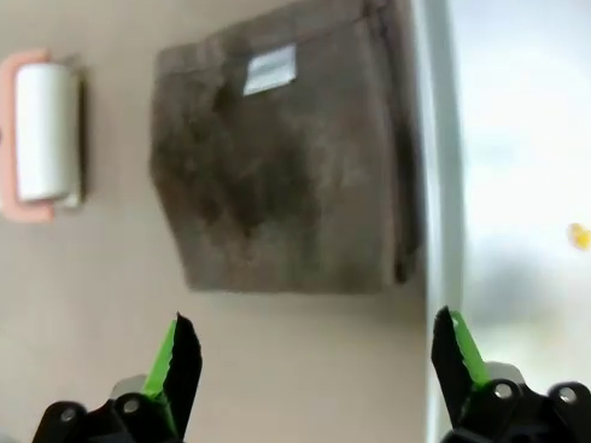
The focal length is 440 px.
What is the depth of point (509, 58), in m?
0.21
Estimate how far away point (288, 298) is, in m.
0.27
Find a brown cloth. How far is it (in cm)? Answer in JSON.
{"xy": [282, 184], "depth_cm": 25.3}
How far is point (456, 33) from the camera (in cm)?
21.8
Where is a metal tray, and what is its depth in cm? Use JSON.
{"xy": [548, 6], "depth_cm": 19.7}
